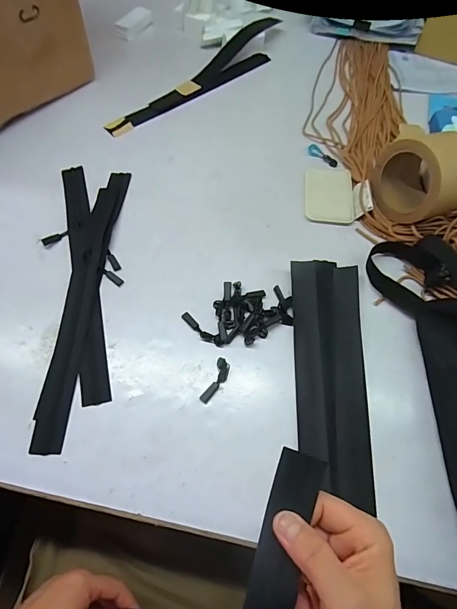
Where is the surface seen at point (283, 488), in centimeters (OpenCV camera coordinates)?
(3.7, 12.5, 24.9)

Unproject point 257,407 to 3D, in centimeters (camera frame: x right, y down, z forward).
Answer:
(3.2, 11.2, 39.7)

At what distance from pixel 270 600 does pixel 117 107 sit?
674 millimetres

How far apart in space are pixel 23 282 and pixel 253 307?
279mm

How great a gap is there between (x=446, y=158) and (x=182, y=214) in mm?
352

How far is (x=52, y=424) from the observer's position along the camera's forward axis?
1.223 ft

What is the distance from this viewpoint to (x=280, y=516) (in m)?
0.24

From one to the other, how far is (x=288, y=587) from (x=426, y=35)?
87.9cm

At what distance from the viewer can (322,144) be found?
586 millimetres

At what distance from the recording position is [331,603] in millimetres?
209

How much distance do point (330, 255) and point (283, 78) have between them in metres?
0.39

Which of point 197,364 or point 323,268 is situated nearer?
point 197,364

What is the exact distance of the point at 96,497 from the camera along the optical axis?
349 mm

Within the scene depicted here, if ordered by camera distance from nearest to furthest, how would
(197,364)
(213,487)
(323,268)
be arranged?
(213,487)
(197,364)
(323,268)

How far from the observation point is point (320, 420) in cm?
38.7

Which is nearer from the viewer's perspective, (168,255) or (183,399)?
(183,399)

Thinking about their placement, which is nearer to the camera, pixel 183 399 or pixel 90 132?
pixel 183 399

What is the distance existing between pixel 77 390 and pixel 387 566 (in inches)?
12.40

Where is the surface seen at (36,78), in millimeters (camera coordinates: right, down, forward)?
(-290, -340, 553)

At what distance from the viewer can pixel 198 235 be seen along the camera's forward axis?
1.643ft

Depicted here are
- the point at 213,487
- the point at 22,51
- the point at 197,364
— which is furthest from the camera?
the point at 22,51

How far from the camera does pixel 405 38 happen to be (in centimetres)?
69.0

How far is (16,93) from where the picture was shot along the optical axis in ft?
1.78
